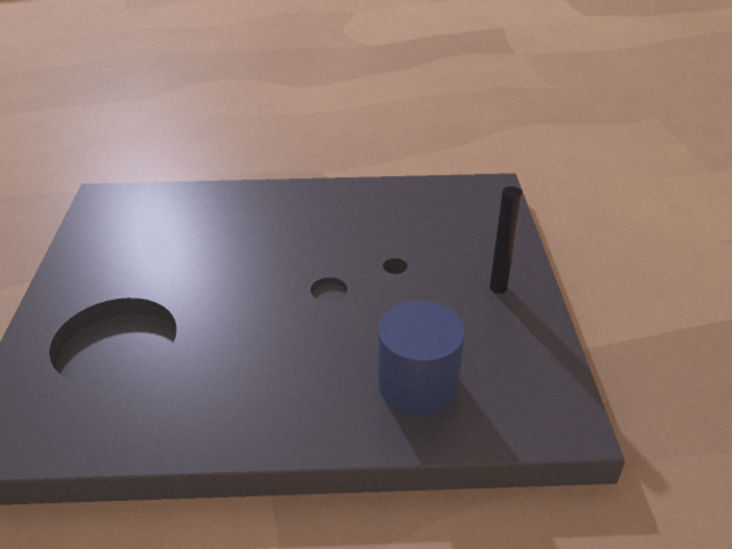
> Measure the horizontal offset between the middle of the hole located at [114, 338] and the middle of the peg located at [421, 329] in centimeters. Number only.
10.4
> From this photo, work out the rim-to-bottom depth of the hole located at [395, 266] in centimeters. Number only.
0.6
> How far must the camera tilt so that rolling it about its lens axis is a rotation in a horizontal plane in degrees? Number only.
51
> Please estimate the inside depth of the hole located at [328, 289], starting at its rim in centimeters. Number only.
0.3
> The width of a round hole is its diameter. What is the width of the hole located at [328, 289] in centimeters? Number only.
1.4
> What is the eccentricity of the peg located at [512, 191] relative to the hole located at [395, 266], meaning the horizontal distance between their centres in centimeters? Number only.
4.0
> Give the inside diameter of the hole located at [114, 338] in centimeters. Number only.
4.2
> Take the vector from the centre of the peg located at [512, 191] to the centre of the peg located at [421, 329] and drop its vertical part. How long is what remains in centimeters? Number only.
5.6
